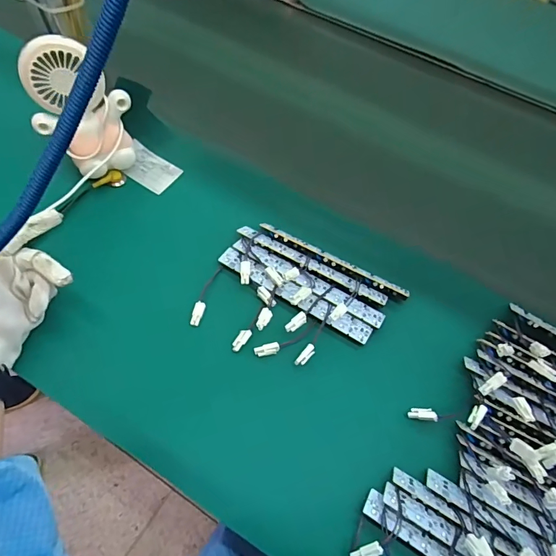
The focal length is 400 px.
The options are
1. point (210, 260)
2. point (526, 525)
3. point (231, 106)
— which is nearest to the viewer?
point (526, 525)

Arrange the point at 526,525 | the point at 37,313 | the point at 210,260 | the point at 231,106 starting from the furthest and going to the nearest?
1. the point at 231,106
2. the point at 210,260
3. the point at 37,313
4. the point at 526,525

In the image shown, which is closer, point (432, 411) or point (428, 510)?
point (428, 510)

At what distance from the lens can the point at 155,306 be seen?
45.3 centimetres

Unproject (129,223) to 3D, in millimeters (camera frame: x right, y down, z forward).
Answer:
(-185, -68, 512)

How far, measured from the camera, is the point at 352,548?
1.117ft

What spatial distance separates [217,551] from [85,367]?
265 mm

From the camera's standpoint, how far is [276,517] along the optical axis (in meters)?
0.360

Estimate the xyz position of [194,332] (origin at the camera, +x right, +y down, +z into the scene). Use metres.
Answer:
(-0.091, 0.059, 0.439)

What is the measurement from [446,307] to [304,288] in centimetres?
16.9

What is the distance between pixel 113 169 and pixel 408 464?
1.612ft

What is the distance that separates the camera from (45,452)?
42.08 inches

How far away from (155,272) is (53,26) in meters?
0.273

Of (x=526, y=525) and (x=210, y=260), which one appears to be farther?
(x=210, y=260)

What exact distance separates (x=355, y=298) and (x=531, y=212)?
1.060 feet

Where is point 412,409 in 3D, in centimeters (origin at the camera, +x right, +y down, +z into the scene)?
(13.5, 13.3, 39.8)

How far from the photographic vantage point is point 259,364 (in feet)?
1.387

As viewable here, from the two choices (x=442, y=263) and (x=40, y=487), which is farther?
(x=442, y=263)

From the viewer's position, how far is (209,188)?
53.8cm

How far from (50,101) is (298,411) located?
1.409 ft

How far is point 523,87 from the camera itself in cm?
63.5

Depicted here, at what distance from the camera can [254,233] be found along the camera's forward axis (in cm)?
49.4

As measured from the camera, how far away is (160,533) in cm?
96.9
